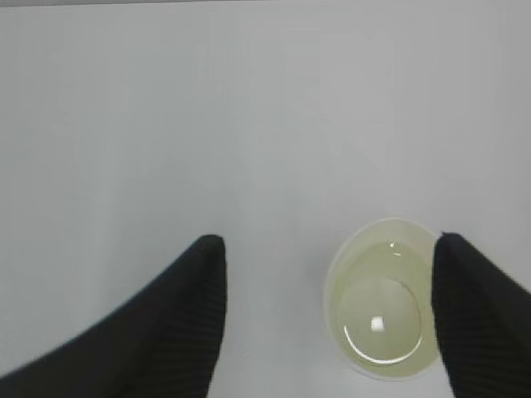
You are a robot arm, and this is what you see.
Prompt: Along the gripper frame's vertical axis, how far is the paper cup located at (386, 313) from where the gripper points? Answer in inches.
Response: You'd move 5.6 in down.

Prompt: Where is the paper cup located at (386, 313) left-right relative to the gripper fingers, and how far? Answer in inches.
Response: Should be 1.5 in right.

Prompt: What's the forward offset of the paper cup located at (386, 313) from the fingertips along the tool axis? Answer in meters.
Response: It's 0.153 m.

